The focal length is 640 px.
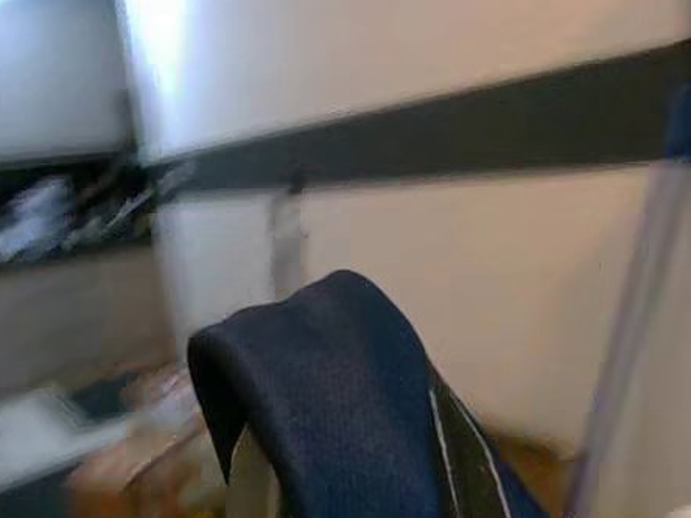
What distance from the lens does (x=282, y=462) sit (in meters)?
0.07

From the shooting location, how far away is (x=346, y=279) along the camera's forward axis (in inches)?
4.02

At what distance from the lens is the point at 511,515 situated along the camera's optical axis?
0.07m

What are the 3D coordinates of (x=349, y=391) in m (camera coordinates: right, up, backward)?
(0.000, -0.016, -0.079)

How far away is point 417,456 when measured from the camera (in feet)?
0.25

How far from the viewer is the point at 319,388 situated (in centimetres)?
7.8

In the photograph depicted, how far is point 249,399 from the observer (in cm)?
7.6

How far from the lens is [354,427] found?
0.07m

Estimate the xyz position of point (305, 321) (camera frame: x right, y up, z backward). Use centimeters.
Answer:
(-0.6, -0.9, -8.9)

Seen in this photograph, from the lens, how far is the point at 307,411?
0.07 m

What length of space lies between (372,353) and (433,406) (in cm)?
1.0

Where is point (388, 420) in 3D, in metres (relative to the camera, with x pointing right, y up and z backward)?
(0.005, -0.019, -0.077)

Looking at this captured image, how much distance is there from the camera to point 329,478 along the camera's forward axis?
6.9 cm

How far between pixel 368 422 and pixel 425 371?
15mm
